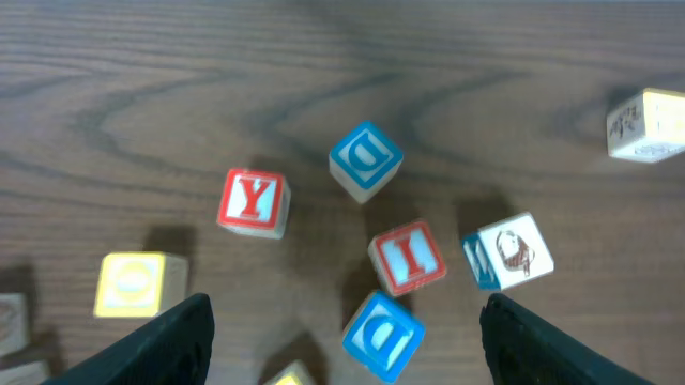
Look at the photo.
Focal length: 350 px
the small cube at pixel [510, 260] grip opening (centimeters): 4
